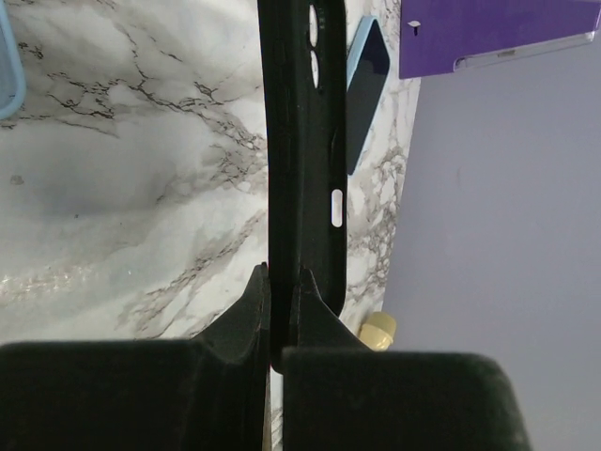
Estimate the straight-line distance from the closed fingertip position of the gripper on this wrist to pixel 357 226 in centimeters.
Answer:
31.9

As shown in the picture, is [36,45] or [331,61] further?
[331,61]

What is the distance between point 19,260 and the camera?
0.15 metres

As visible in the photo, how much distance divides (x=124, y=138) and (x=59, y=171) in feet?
0.11

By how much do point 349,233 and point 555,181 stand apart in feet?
1.04

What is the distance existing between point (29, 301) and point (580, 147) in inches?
24.22

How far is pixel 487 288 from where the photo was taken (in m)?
0.58

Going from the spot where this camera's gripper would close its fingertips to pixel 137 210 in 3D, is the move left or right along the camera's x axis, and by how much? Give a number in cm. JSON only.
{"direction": "left", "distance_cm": 8.1}

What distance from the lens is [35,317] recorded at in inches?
6.34

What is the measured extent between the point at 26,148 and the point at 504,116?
57.9 cm

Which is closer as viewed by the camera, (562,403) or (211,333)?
(211,333)

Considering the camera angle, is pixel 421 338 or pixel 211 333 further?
pixel 421 338

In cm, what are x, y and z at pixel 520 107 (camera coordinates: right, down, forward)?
(31.3, -17.6, 52.3)

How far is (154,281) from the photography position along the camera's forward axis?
21.2 centimetres

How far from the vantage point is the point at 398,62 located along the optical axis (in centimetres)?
46.4

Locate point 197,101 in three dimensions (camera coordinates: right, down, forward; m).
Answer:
(-0.061, -0.074, 0.212)

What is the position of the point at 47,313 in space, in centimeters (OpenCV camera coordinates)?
(-11.6, 3.8, 16.5)

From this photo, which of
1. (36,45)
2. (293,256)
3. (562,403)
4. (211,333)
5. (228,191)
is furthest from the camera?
(562,403)

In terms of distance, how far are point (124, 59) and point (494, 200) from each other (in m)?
0.54

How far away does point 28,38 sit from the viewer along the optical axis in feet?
0.45

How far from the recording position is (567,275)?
522 millimetres

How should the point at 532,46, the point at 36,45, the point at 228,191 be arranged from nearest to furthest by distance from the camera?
the point at 36,45, the point at 228,191, the point at 532,46

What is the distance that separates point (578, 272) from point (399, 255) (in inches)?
10.14

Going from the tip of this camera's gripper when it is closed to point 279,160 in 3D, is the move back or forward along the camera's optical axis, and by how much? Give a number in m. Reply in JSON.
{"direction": "back", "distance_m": 0.042}

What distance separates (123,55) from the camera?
0.557 ft

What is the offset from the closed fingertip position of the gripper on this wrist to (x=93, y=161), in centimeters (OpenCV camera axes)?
(-9.0, -5.0, 1.9)

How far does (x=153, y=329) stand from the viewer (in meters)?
0.22
